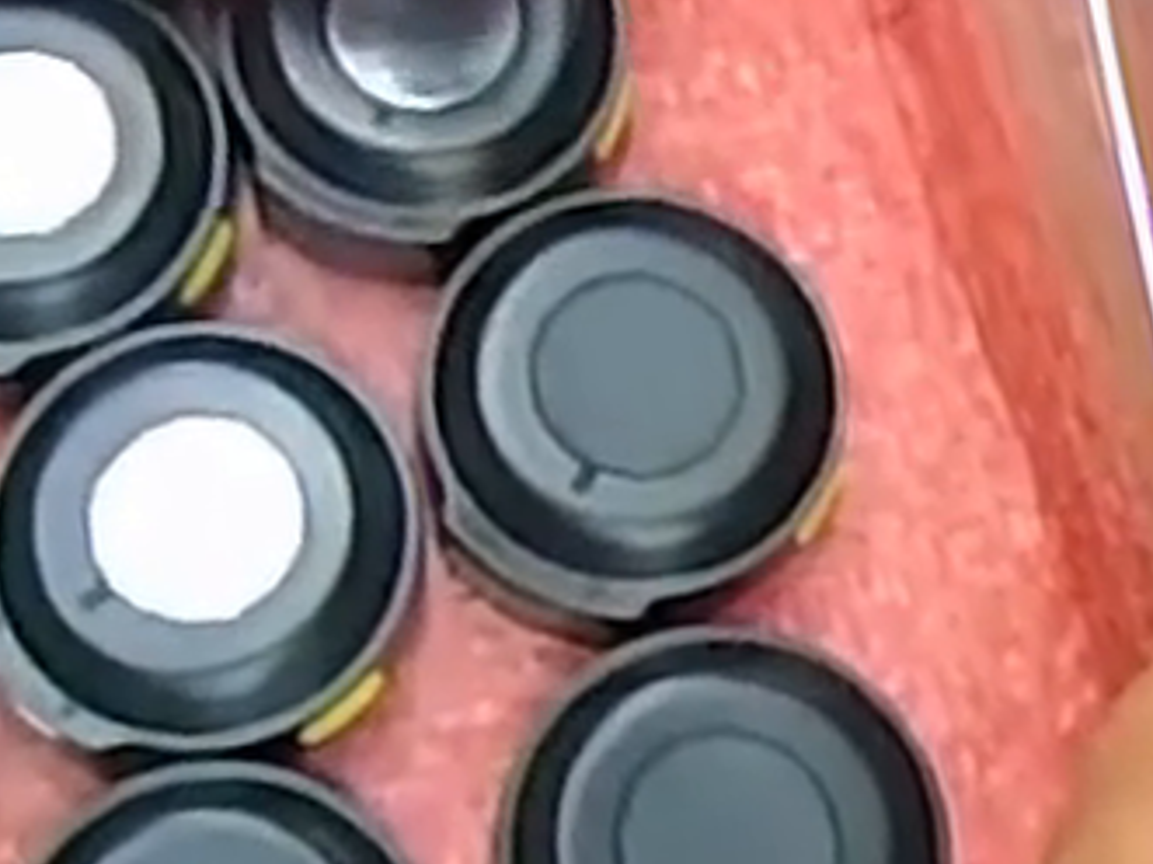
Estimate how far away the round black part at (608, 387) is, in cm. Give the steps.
Edges: (631, 195), (631, 633)
True span: about 3.1 cm
Span in the image = 633 - 195 = 438 px
Focal length: about 2690 px
Distance from the camera = focal length * true span / span in the image = 2690 * 3.1 / 438 = 19.0 cm
